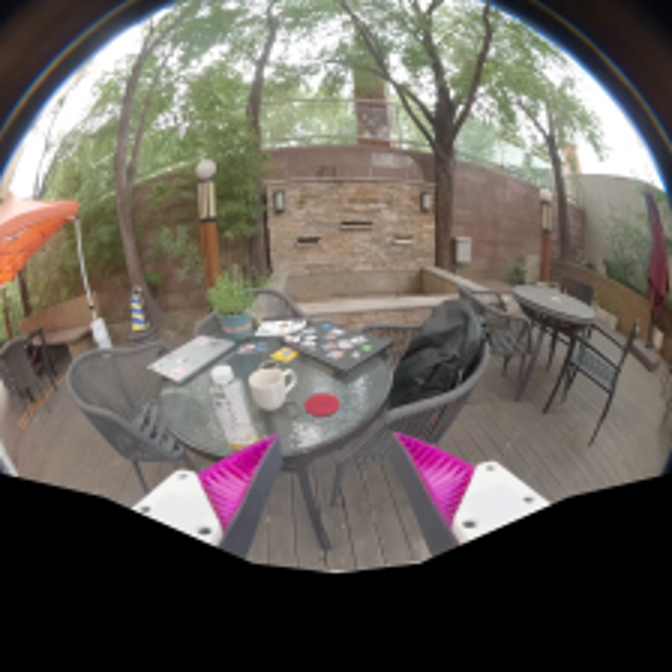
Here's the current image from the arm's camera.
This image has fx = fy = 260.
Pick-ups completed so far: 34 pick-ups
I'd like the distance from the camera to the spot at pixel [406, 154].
approximately 3.04 m

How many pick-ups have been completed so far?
So far, 34 pick-ups have been completed.

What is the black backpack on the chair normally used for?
It is used for carrying personal belongings on your back.

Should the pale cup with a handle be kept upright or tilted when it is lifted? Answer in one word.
Upright

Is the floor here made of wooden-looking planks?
Yes, it is plank decking.

